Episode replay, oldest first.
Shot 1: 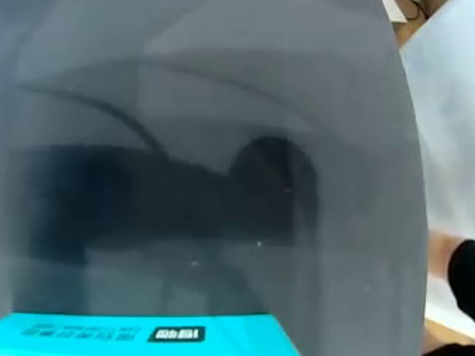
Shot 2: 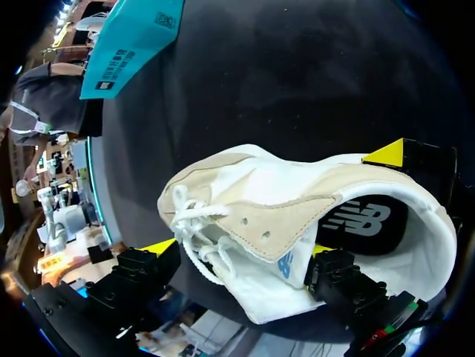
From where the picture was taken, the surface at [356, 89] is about 9.8 cm away.
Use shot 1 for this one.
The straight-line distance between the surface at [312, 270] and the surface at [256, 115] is 20.7 cm.
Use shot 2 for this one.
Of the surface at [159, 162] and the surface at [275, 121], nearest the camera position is the surface at [275, 121].
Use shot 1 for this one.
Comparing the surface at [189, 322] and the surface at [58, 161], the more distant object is the surface at [58, 161].
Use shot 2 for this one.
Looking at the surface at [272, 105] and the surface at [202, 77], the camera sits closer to the surface at [272, 105].
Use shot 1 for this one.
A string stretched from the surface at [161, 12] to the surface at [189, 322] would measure 43.5 cm.
